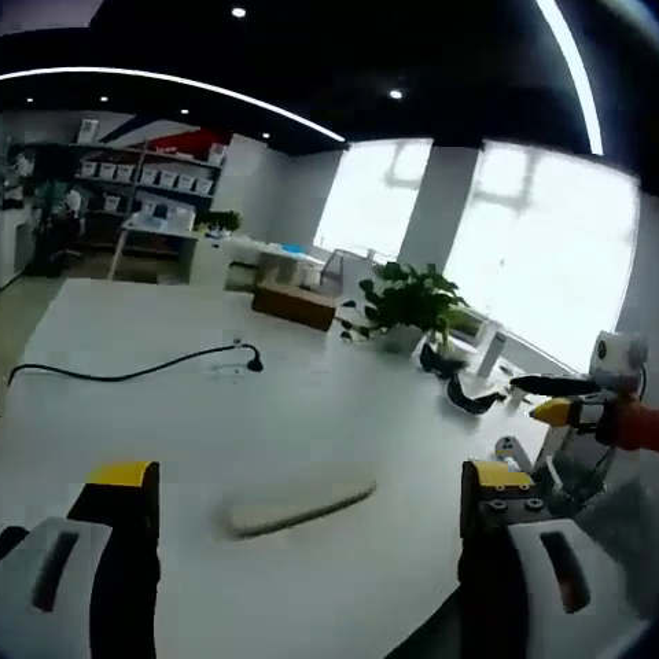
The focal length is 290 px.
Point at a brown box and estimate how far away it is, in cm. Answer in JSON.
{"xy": [282, 301], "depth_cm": 102.7}
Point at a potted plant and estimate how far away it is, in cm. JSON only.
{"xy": [412, 305], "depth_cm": 103.6}
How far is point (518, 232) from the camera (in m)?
2.08
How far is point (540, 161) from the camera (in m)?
1.78
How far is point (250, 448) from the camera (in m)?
0.42
